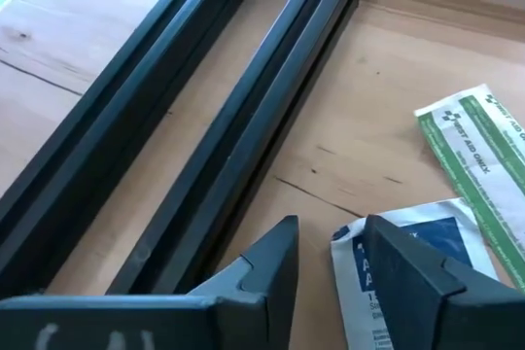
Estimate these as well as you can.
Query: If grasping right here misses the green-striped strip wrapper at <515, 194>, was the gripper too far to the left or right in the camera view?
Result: left
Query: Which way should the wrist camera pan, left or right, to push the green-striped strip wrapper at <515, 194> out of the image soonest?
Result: left
